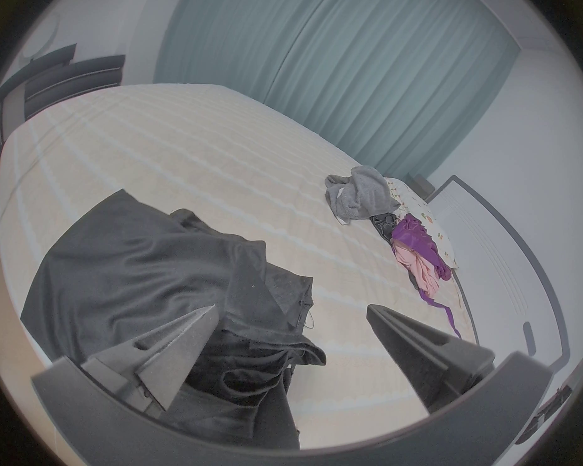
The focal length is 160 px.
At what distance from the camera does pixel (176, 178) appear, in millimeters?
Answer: I'd estimate 232mm.
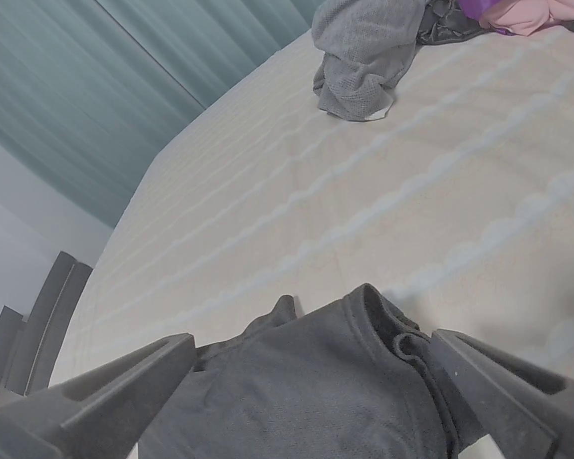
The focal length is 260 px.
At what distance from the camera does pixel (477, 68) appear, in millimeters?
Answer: I'd estimate 212mm.
